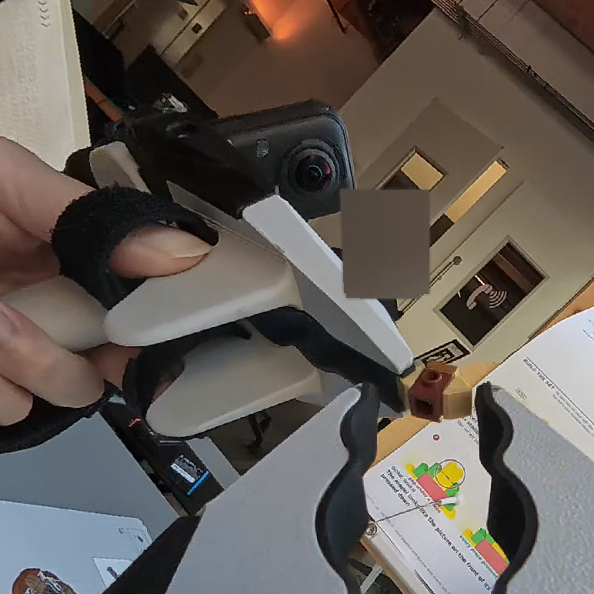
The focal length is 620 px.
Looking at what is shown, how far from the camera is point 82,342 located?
21.9 centimetres

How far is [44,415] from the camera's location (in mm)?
222

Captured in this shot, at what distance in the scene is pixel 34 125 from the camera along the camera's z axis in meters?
0.641

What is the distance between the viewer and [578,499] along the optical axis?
0.085 metres
